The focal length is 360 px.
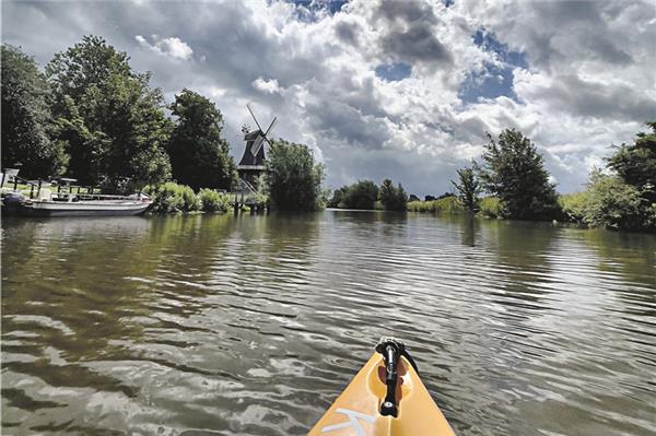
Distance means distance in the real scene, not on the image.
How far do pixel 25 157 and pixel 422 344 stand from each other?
3457cm

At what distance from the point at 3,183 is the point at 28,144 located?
5.50 meters

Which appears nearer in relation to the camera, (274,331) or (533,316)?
(274,331)

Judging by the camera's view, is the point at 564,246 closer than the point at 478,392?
No

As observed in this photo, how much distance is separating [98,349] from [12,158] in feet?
105

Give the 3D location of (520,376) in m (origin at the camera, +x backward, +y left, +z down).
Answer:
(-4.05, -2.17, 1.78)

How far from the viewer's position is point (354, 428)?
241 cm

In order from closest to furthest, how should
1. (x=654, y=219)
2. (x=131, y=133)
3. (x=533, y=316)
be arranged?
(x=533, y=316) < (x=654, y=219) < (x=131, y=133)

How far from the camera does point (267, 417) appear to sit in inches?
119

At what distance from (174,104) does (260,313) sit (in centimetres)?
5765

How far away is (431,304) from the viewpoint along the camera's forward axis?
677 centimetres

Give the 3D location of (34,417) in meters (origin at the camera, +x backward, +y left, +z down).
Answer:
(-2.87, 2.33, 1.59)

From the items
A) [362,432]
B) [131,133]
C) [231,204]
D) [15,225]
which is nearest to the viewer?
[362,432]

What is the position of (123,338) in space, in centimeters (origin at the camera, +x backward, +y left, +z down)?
(-456, 259, 152)

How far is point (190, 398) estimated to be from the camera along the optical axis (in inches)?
129

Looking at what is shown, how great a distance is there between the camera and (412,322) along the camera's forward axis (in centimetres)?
571

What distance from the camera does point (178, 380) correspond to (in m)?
3.59

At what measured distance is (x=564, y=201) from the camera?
146 feet

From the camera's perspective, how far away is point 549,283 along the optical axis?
8.95m

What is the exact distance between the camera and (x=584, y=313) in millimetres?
6543

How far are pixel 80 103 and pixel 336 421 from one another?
5173cm

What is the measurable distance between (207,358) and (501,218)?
56.4 meters

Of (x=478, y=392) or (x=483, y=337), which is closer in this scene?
(x=478, y=392)
